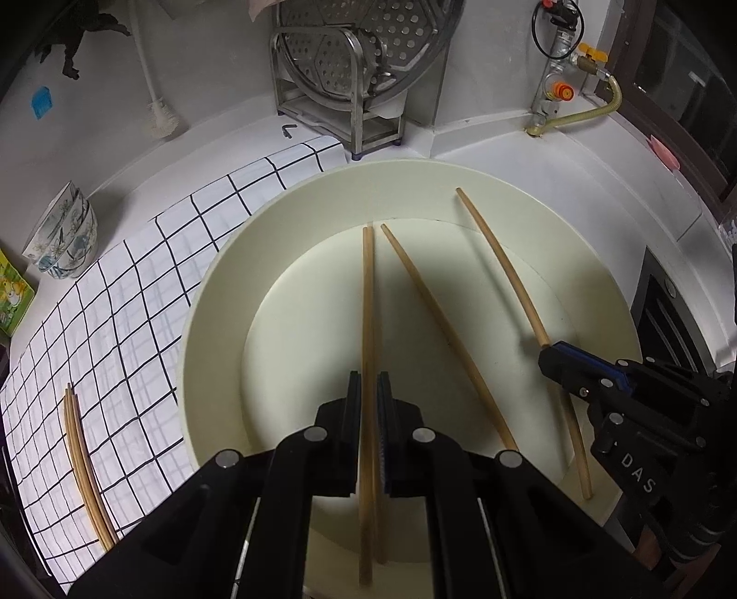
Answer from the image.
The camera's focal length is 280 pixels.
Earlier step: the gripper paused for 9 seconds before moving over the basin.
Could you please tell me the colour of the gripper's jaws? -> Black.
What's the range from the camera to the black-and-white checked cloth at <138, 300>, in centimeters? Leave out the unit. -> 21.5
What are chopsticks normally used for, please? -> Picking up food.
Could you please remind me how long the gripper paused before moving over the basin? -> The gripper paused for 9 seconds.
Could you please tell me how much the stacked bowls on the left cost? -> Can't tell from the photo.
